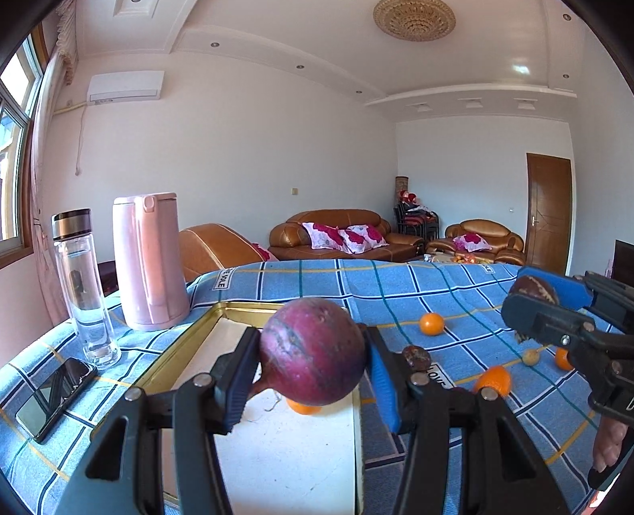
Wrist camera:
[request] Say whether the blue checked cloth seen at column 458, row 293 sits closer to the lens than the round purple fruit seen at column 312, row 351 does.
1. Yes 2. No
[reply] 2. No
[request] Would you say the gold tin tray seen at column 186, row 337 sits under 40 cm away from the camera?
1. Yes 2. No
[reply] 1. Yes
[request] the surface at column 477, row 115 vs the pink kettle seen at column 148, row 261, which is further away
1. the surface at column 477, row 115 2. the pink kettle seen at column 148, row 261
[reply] 1. the surface at column 477, row 115
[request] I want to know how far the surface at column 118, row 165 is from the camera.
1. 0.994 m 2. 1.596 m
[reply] 2. 1.596 m
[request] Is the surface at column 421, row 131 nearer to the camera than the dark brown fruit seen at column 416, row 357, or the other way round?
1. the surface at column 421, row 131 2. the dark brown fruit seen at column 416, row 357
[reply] 2. the dark brown fruit seen at column 416, row 357
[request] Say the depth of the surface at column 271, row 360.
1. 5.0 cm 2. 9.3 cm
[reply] 2. 9.3 cm
